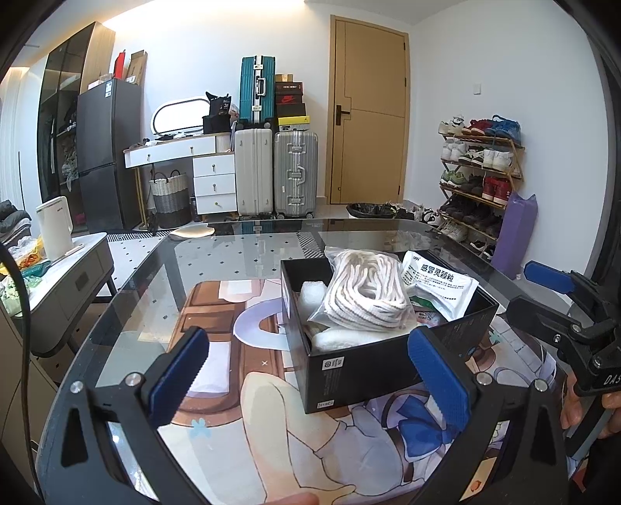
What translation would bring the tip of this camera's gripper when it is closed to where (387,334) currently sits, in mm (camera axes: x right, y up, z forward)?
(53, -16, 18)

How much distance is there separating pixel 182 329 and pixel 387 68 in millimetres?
2815

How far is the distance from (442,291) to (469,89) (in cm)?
213.5

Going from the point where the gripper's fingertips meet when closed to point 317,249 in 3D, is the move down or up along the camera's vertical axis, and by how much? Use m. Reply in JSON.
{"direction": "up", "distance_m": 0.053}

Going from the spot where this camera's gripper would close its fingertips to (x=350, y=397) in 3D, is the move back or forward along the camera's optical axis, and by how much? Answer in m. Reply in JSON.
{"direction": "forward", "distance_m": 0.025}

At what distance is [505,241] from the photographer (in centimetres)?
106.0

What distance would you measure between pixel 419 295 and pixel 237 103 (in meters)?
2.077

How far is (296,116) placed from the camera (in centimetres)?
169.7

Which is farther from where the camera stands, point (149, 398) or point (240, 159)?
point (240, 159)

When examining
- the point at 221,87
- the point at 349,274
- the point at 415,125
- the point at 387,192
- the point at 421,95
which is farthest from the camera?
the point at 387,192

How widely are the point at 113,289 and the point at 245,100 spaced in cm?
157.4

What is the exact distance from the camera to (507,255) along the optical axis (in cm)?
105.6

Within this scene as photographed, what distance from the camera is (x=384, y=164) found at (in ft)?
7.758

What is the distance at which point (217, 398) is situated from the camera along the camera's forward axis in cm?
15.9

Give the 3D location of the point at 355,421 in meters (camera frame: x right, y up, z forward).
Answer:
(0.035, -0.124, 0.149)

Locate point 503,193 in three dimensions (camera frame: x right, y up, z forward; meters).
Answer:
(1.188, 0.397, 1.062)

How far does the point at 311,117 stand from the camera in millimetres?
2025

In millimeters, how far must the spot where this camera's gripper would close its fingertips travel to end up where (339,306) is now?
26

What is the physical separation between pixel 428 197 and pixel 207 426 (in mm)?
2471

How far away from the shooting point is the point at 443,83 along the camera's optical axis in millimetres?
1498

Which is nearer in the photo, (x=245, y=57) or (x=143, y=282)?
(x=143, y=282)

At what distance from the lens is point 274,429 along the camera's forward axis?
141mm

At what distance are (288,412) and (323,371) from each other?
6.1 cm

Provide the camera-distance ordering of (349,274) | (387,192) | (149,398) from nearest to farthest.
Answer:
(149,398), (349,274), (387,192)

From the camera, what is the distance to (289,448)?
0.417 feet

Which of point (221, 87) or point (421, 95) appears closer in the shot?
point (221, 87)

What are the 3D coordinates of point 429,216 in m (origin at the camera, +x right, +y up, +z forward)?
(1.051, 0.368, 1.886)
